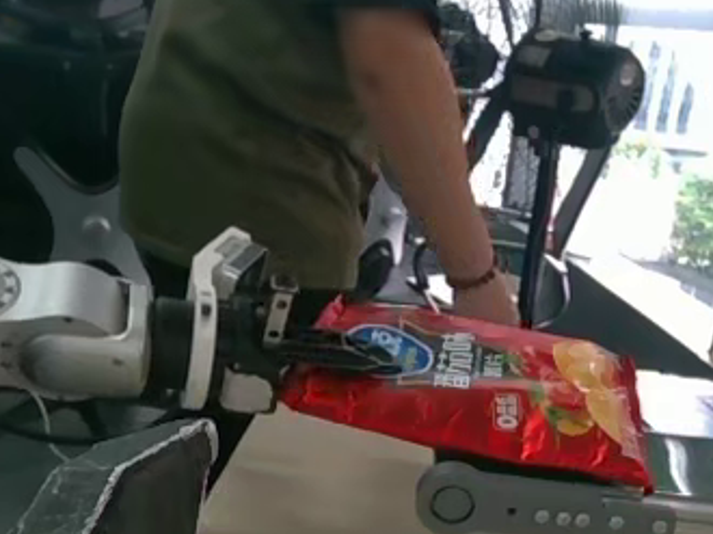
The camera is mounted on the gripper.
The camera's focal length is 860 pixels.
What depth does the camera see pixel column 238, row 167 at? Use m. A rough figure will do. 0.93
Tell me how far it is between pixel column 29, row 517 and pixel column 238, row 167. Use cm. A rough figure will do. 88
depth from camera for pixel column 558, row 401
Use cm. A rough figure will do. 44
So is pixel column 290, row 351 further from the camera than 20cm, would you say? yes
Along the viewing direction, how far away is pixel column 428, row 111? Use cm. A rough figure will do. 83
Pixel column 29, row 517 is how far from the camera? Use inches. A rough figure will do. 3
